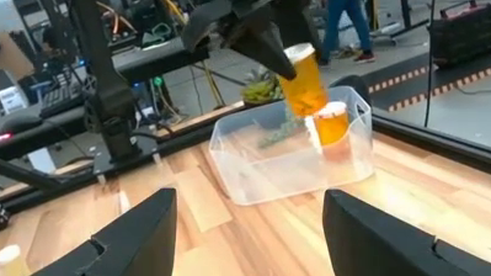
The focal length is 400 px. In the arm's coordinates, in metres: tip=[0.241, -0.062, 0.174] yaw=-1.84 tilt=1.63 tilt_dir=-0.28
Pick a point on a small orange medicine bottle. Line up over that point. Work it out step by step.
Small orange medicine bottle: pixel (303, 78)
Spot straight below the gripper: below the picture
Gap right in the picture ≈ 0.069 m
Gap up in the picture ≈ 0.311 m
Picture right, in the arm's axes = (cos(yaw), sin(yaw)) = (cos(-1.84), sin(-1.84)) = (-0.266, -0.964)
Picture up, in the arm's axes = (-sin(yaw), cos(yaw)) = (0.964, -0.266)
Move = gap right × picture right + gap up × picture up = 0.069 × (-0.266, -0.964) + 0.311 × (0.964, -0.266) = (0.281, -0.149) m
New position = tip + move = (0.241, -0.062) + (0.281, -0.149) = (0.522, -0.211) m
Distance to move = √(0.281² + (-0.149)²) = 0.318 m
Lined up before the move (within 0.02 m)? 0.318 ≥ 0.02, so no
